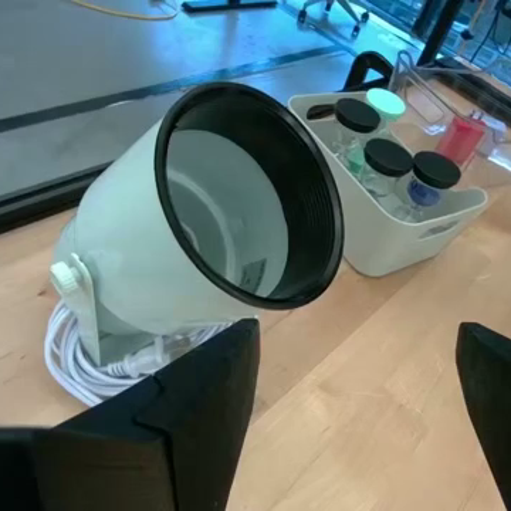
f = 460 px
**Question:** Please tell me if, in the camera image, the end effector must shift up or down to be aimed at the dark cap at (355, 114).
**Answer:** Up.

